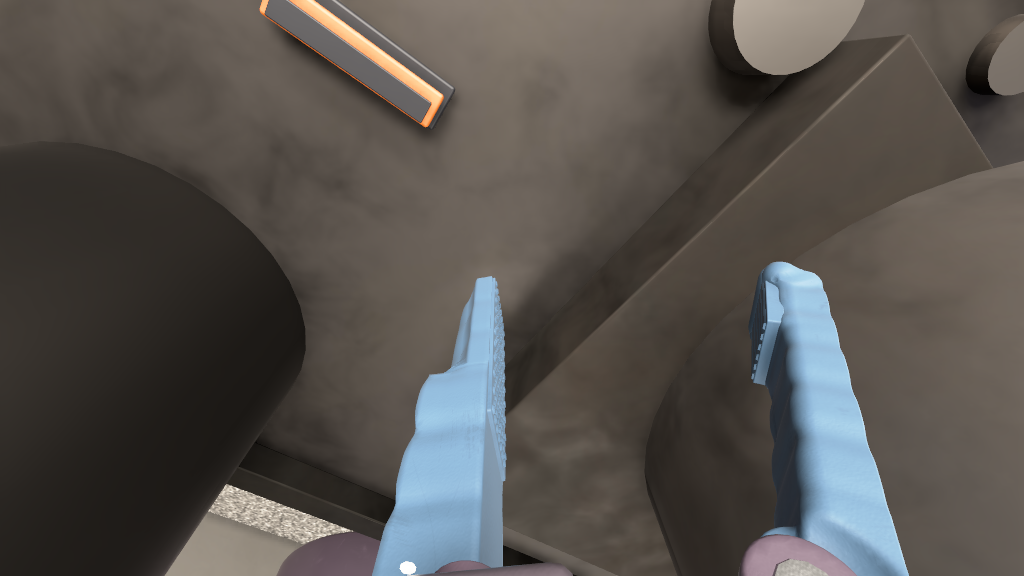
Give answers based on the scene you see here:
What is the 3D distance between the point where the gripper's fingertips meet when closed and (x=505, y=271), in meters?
0.10

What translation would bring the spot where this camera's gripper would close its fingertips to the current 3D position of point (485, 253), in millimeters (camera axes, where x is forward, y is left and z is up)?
(94, 15, 36)

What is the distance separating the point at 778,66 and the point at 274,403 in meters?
0.40

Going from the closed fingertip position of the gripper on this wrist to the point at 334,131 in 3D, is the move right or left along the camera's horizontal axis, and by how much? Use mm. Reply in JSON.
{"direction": "left", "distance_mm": 110}

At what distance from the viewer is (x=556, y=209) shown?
28.3 centimetres

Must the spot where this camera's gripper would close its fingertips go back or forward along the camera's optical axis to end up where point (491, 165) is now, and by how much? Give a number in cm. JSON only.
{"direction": "forward", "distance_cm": 6.4}

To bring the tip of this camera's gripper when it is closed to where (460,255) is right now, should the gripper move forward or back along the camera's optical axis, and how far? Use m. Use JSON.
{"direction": "forward", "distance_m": 0.095}

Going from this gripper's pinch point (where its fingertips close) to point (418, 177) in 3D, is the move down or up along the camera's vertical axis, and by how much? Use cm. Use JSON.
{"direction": "up", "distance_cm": 8.6}

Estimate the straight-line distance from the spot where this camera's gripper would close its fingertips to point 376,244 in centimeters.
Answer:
13.7

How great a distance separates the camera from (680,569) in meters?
0.27

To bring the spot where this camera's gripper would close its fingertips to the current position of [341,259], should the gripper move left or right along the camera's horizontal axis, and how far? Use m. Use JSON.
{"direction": "left", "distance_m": 0.125}

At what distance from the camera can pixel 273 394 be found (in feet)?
0.94

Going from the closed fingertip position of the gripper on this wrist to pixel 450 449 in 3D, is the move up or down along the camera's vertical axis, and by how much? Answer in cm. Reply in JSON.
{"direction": "down", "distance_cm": 3.3}

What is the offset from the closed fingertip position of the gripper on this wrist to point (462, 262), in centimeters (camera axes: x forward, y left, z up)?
(9.7, 3.3, 2.9)

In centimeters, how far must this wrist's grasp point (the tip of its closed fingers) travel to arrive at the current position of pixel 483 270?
10.5

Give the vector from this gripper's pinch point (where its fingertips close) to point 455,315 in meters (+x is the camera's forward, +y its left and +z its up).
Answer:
(0.120, 0.041, -0.014)

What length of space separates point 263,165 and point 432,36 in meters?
0.14

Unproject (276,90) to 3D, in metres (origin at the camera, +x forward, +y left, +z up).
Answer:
(0.242, 0.147, 0.123)

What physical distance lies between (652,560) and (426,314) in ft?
1.14

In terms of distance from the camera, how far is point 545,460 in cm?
32.2
